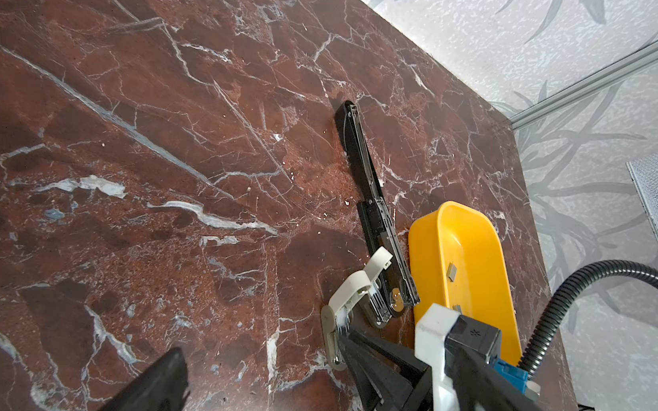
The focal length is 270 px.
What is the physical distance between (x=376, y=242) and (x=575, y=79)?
0.813 meters

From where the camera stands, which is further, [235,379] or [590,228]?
[590,228]

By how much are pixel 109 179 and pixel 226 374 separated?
190mm

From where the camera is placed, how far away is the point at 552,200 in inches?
30.49

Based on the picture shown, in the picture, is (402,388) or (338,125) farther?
(338,125)

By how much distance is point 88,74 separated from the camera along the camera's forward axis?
0.238 meters

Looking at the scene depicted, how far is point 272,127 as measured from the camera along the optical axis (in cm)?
33.7

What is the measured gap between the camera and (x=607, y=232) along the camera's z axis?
67.3 cm

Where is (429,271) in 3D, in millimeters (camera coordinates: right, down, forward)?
(133, 84, 365)

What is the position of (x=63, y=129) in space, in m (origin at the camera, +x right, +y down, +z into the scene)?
(-0.222, -0.059, 0.216)

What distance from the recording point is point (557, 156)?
31.11 inches

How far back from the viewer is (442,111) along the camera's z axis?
2.004ft

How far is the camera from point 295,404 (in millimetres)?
261

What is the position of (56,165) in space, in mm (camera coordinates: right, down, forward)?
(-220, -30, 207)

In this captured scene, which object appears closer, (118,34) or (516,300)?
(118,34)

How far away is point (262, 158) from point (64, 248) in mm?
191

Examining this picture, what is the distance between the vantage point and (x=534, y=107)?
33.15 inches

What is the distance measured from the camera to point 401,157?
1.554 feet

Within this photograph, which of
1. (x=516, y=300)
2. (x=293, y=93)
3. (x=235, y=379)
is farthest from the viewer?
(x=516, y=300)

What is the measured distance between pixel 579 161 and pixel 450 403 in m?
0.844

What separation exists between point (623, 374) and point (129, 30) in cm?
103.6

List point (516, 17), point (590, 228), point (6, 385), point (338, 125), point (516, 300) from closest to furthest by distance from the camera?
point (6, 385) → point (338, 125) → point (516, 300) → point (516, 17) → point (590, 228)

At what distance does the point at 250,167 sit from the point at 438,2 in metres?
0.565
